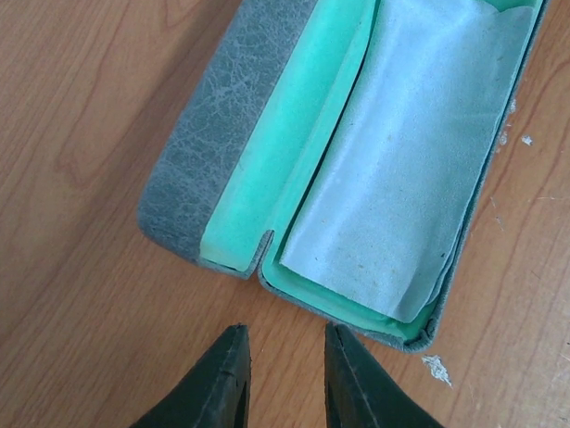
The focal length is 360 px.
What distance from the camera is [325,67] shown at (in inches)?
5.64

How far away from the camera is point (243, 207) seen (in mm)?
126

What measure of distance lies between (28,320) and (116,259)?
0.046m

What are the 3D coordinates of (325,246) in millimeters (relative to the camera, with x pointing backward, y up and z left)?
(-142, -13, -16)

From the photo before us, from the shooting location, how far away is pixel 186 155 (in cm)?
7.4

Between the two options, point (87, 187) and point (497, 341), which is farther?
point (87, 187)

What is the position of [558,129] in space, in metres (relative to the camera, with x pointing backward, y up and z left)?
(-0.151, 0.036, -0.115)

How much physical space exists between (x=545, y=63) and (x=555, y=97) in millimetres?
17

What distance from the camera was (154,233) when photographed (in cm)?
7.3

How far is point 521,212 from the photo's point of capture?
14.5cm

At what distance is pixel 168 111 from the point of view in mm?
173

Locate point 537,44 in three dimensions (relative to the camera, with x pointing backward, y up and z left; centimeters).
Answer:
(-16.1, 7.5, -11.3)

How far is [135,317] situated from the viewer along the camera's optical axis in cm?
15.1

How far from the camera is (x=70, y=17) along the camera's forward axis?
19.3 centimetres

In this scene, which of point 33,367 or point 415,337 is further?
point 33,367

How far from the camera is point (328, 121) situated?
0.471 ft

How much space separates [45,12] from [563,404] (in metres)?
0.298

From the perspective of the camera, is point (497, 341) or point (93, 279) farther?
point (93, 279)

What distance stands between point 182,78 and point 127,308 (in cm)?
11.1

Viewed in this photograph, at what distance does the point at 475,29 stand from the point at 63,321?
8.65 inches
